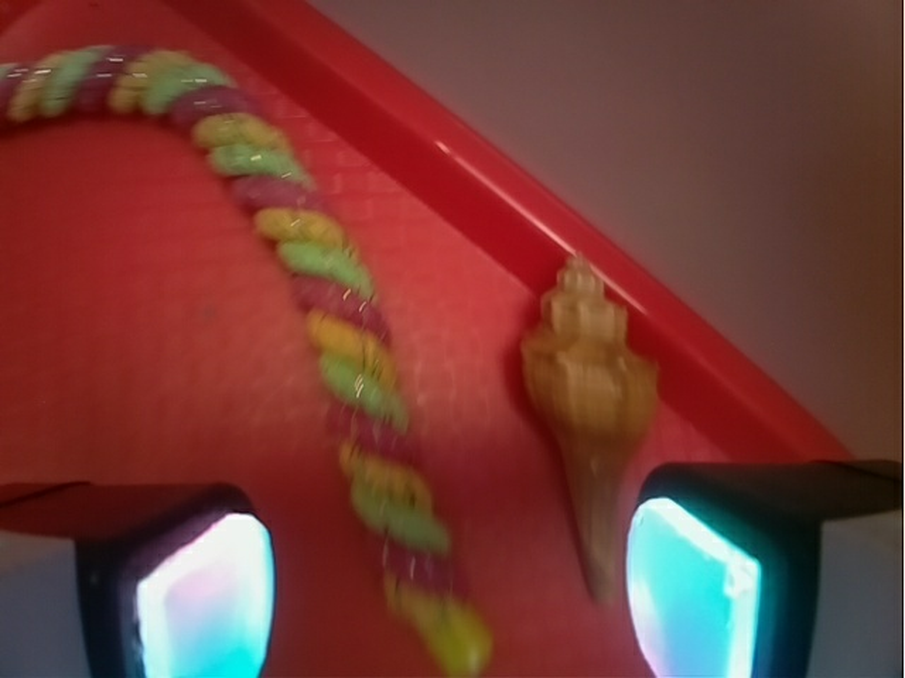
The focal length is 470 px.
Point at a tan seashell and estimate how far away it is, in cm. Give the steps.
Location: (587, 396)
Endpoints: (555, 439), (656, 407)
Span in pixels = √((656 − 555)² + (439 − 407)²) = 106 px
Real span ≈ 2.5 cm
Depth = focal length × real span ÷ span in pixels = 470 × 2.5 ÷ 106 = 11.1 cm
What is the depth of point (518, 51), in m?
0.142
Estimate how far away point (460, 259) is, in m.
0.132
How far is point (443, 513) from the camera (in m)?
0.121
